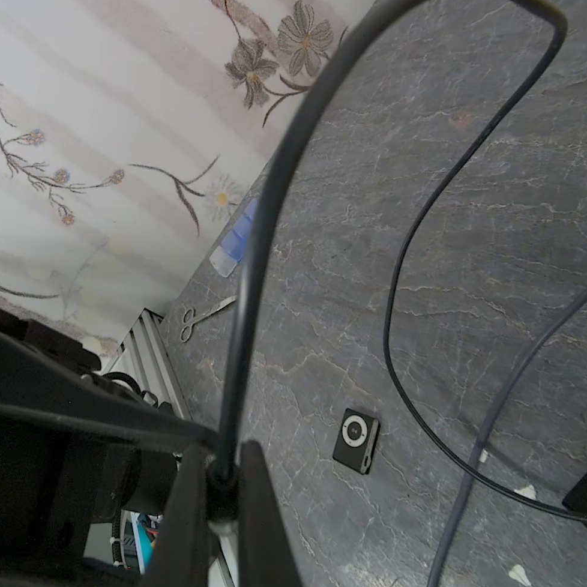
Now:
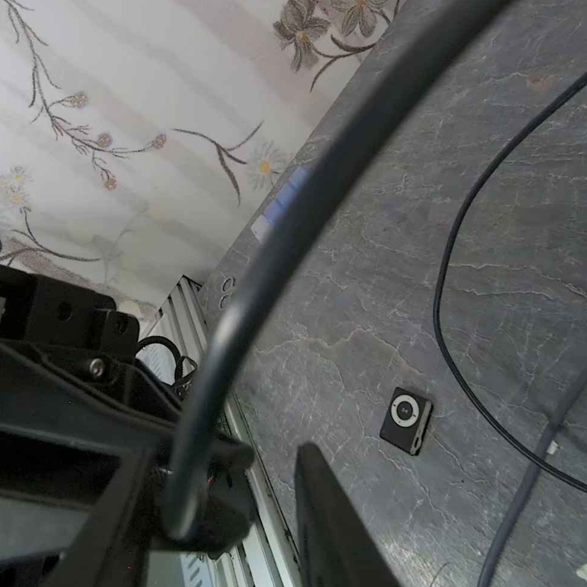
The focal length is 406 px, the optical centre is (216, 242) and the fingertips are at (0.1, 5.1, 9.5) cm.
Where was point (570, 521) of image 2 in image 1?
[501, 525]
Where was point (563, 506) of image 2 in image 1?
[495, 511]
